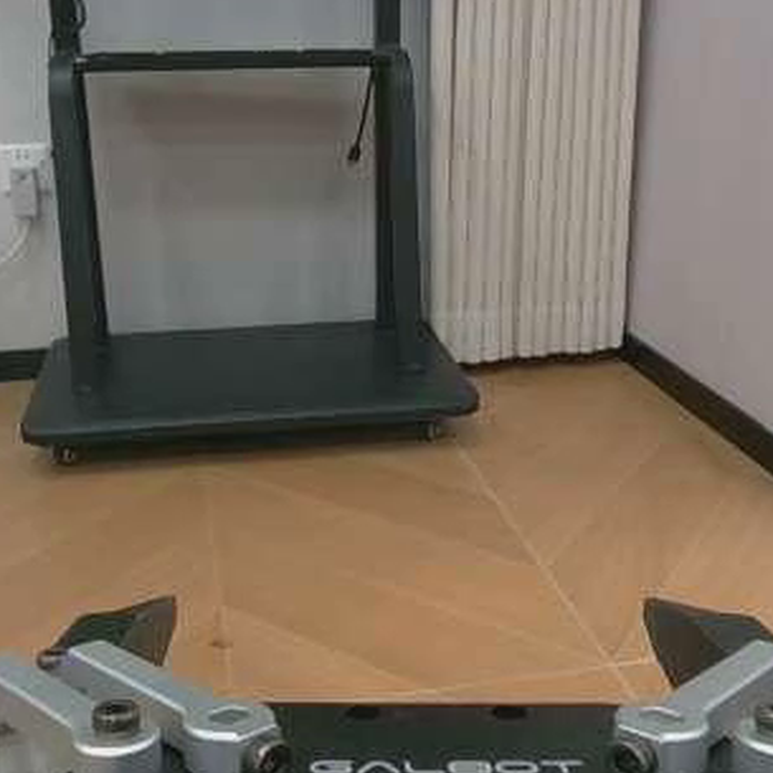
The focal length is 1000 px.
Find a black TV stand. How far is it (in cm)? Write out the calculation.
Location: (112, 389)
Endpoints: (51, 117), (414, 117)
Size in pixels = 414 - 51 = 363 px
Actual size ≈ 55.5 cm
Depth = focal length · actual size / size in pixels = 1000 · 55.5 / 363 = 152.9 cm
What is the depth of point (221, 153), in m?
1.801
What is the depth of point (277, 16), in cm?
173.5
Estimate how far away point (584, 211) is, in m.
1.816
